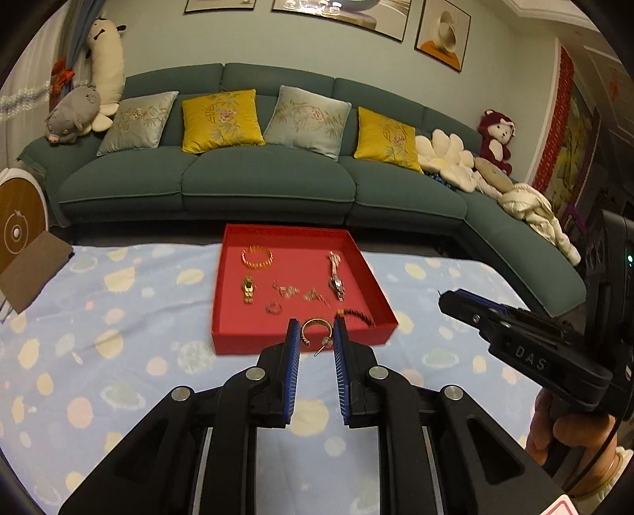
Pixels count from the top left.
**Report the depth value at the silver watch at (336,275). Report lengths in inches. Number only.**
16.4

**From where this photo was taken, how far away is the small gold watch at (248,290), in inches? Number only.**
14.3

**Can you tell how far the green sofa at (270,186) is from the camera, in inches? Number only.**
34.4

**How far back from the lens is the light blue planet-print cloth at (119,317), in inches? Number only.**
10.5

**how about the point at (468,170), is it farther than 30 inches from the camera**
Yes.

